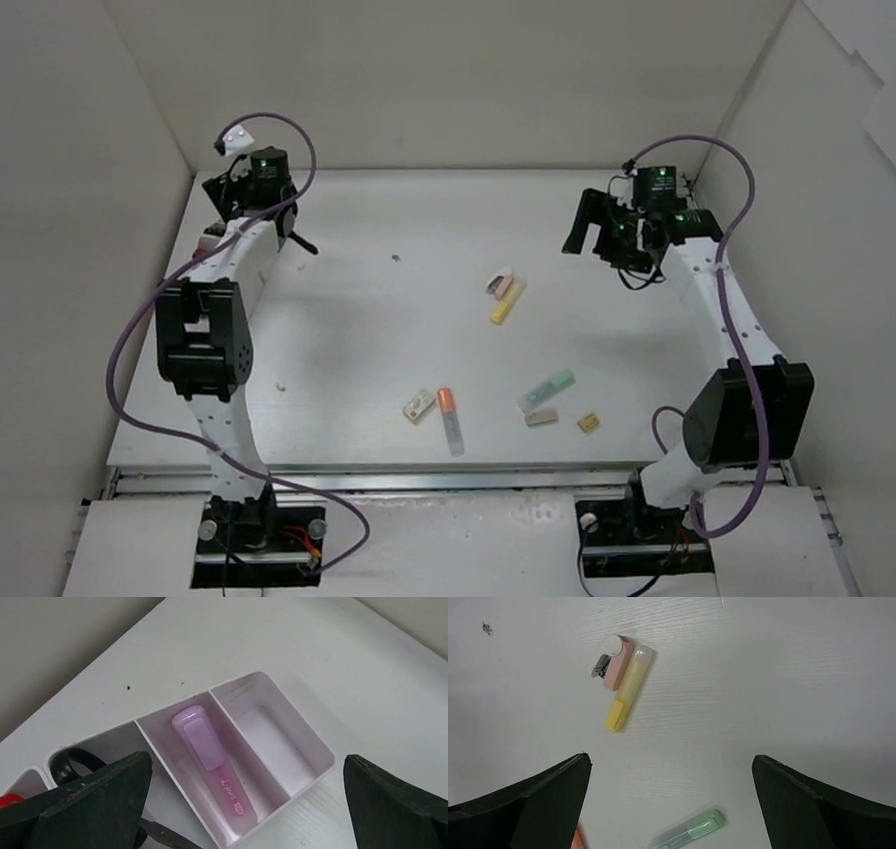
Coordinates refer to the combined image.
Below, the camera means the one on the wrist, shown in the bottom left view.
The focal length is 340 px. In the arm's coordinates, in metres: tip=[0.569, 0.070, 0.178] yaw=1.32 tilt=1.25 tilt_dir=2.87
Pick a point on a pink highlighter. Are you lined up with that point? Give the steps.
Pink highlighter: at (212, 767)
Spot straight below the gripper: (241, 797)
Gap right in the picture ~ -0.022 m
Gap up in the picture ~ 0.016 m
Picture right, in the arm's axes = (cos(yaw), sin(yaw)) = (cos(1.32), sin(1.32)) = (0.248, 0.969)
Picture up, in the arm's axes = (-sin(yaw), cos(yaw)) = (-0.969, 0.248)
Move = gap right * picture right + gap up * picture up = -0.022 * (0.248, 0.969) + 0.016 * (-0.969, 0.248) = (-0.021, -0.017) m
Target = tip + move = (0.569, 0.070) + (-0.021, -0.017) = (0.548, 0.053) m
Distance to move = sqrt((-0.021)**2 + (-0.017)**2) = 0.027 m
Lined up (within 0.02 m)? 0.027 >= 0.02, so no
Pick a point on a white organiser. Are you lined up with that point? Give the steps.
White organiser: at (327, 764)
Spot straight below the gripper: (241, 797)
Gap right in the picture ~ 0.064 m
Gap up in the picture ~ 0.024 m
Picture right, in the arm's axes = (cos(yaw), sin(yaw)) = (cos(1.32), sin(1.32)) = (0.248, 0.969)
Picture up, in the arm's axes = (-sin(yaw), cos(yaw)) = (-0.969, 0.248)
Move = gap right * picture right + gap up * picture up = 0.064 * (0.248, 0.969) + 0.024 * (-0.969, 0.248) = (-0.007, 0.068) m
Target = tip + move = (0.569, 0.070) + (-0.007, 0.068) = (0.562, 0.138) m
Distance to move = sqrt((-0.007)**2 + 0.068**2) = 0.068 m
Lined up (within 0.02 m)? 0.068 >= 0.02, so no
